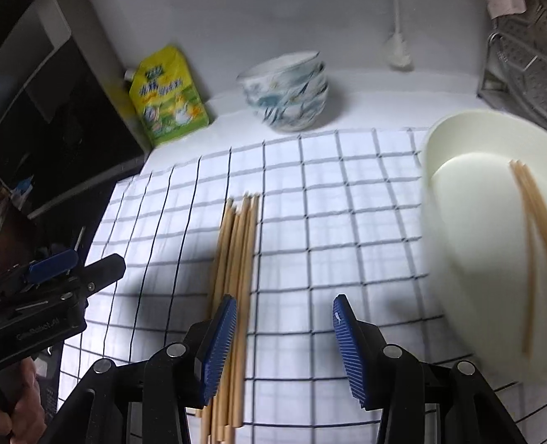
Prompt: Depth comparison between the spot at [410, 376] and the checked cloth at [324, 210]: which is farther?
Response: checked cloth at [324, 210]

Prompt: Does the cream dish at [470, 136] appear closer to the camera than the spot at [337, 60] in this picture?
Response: Yes

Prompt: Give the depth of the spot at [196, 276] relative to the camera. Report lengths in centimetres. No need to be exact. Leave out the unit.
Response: 25

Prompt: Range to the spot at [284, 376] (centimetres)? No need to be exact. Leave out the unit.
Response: 18

